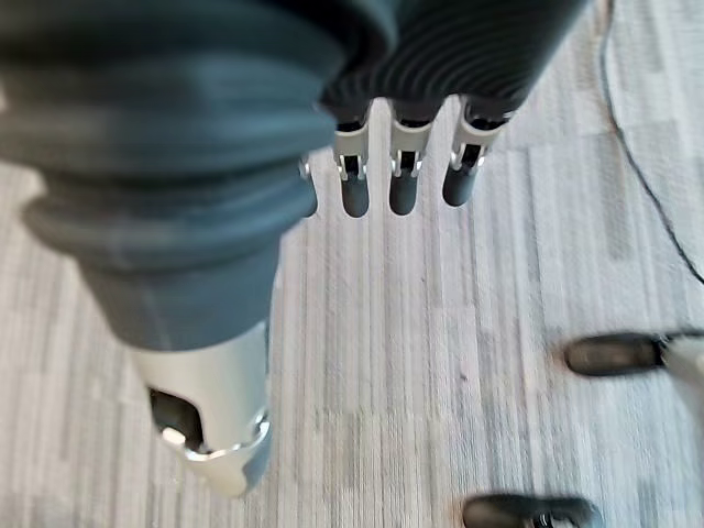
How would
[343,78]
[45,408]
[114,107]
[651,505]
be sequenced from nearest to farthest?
[114,107] → [343,78] → [651,505] → [45,408]

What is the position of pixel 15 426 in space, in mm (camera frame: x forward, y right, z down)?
(1005, -942, 428)

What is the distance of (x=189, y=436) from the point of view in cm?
8.9

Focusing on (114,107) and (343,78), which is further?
(343,78)

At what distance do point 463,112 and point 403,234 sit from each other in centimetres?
51.2

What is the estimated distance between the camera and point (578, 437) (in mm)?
521

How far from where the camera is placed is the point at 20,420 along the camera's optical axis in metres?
1.00

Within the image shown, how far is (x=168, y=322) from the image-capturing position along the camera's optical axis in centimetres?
6.4

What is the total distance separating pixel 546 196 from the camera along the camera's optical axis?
22.54 inches

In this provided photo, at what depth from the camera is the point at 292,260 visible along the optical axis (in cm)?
69.5

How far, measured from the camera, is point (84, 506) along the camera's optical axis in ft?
2.76

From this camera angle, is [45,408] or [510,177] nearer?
[510,177]

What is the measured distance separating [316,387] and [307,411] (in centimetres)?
4.8

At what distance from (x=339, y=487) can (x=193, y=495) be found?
32.8cm

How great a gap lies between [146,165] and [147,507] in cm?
95.8

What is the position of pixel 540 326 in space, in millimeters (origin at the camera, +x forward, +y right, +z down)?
(552, 322, 73)

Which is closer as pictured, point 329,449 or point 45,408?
point 329,449

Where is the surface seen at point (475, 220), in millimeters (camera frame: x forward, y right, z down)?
(596, 238, -103)

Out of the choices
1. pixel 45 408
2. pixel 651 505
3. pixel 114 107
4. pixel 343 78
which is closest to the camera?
pixel 114 107

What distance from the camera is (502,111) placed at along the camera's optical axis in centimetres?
9.3

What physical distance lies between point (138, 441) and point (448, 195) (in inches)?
35.12

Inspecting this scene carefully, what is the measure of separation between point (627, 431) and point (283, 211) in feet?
2.17

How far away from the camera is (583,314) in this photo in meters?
0.54
